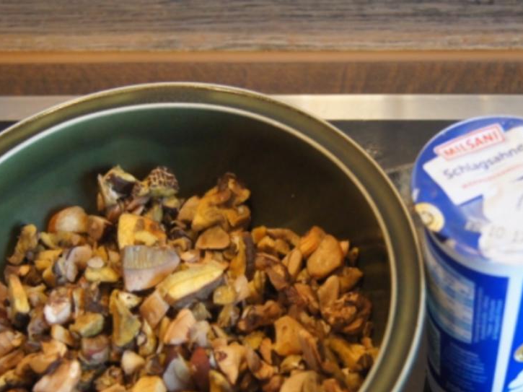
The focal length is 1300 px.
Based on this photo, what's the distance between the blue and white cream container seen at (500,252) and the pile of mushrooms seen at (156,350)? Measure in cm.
15.7 cm

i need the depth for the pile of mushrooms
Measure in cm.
55.2 cm

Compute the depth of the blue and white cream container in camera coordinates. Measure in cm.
47.7 cm

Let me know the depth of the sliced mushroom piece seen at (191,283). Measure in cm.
55.8 cm

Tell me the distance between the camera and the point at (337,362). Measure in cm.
54.5 cm

